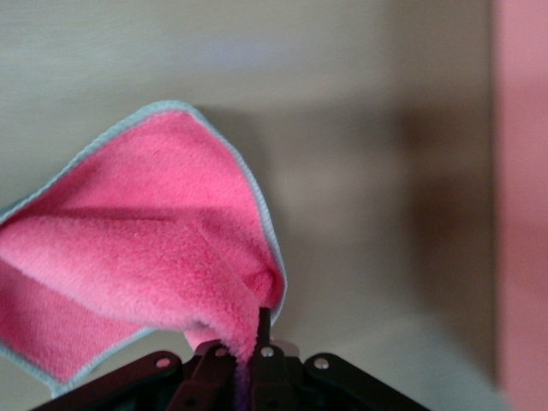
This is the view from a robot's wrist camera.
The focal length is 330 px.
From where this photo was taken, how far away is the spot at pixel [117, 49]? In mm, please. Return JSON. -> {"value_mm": 152}
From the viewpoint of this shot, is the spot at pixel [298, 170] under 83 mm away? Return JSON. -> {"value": false}
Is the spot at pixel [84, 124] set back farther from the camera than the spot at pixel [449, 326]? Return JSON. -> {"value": false}
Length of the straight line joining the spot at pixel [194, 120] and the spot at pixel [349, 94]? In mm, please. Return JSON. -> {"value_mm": 80}
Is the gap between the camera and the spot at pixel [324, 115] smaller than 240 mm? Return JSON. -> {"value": true}
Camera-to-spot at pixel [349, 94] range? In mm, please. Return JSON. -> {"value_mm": 172}
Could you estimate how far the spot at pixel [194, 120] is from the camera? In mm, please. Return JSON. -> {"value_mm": 163}
